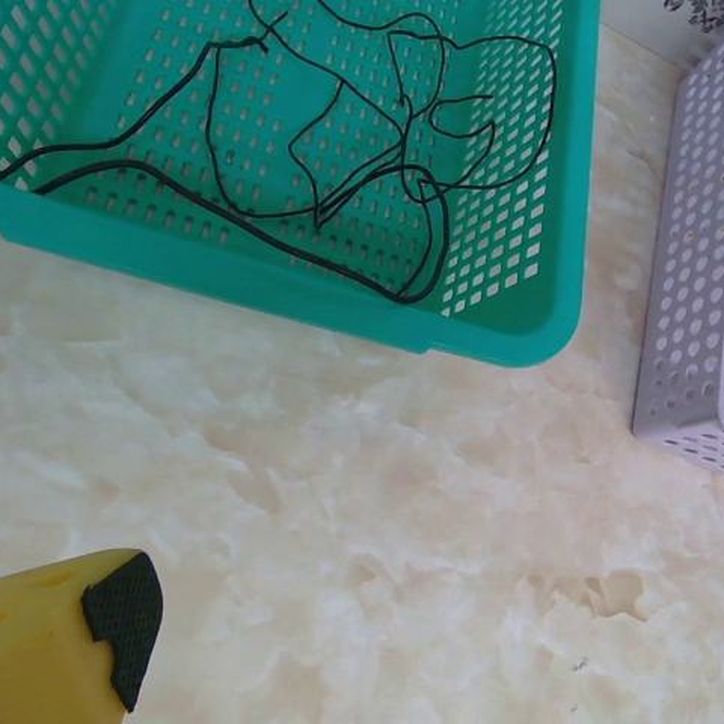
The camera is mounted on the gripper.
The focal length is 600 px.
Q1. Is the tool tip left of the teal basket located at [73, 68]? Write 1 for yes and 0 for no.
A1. 0

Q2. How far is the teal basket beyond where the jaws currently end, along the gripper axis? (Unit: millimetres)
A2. 241 millimetres.

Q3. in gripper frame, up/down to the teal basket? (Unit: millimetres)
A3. 77 millimetres up.

